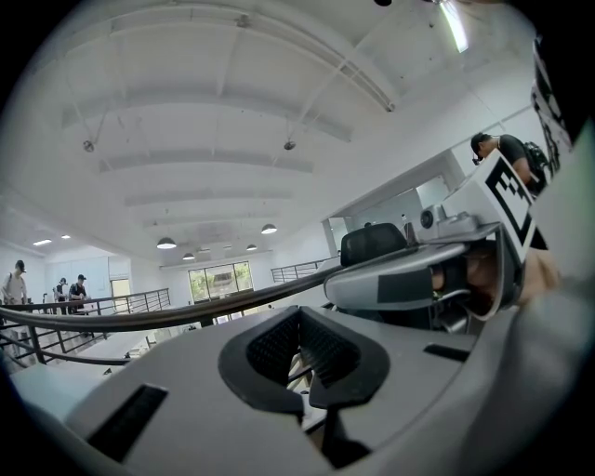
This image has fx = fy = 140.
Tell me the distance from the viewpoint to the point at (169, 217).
3.81 m
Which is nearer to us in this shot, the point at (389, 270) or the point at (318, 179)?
The point at (389, 270)
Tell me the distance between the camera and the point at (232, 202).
4.46 m
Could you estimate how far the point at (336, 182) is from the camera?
3.59 m
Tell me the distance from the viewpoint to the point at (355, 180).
3.09 m
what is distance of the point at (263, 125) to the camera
2.33 m
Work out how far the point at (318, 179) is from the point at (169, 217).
5.11 m
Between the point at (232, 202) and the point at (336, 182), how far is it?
3.36 m
